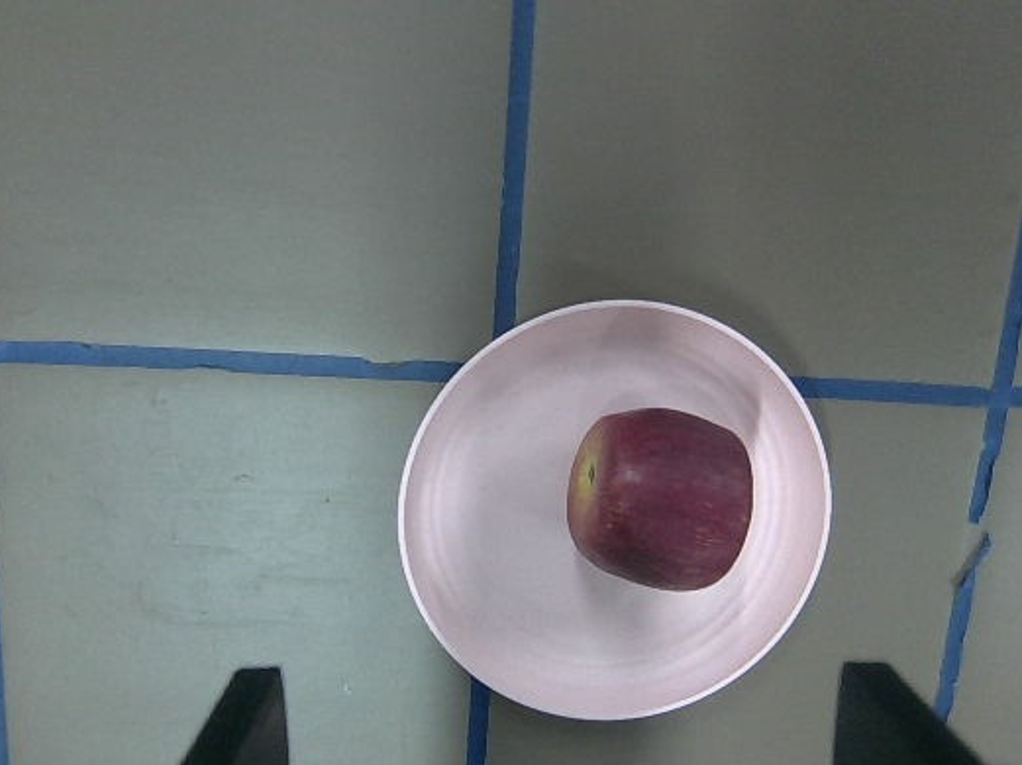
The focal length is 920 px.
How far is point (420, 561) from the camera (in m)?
0.423
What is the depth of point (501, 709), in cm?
46.4
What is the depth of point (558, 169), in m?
0.407
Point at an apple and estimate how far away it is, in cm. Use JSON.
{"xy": [662, 475], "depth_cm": 35.6}
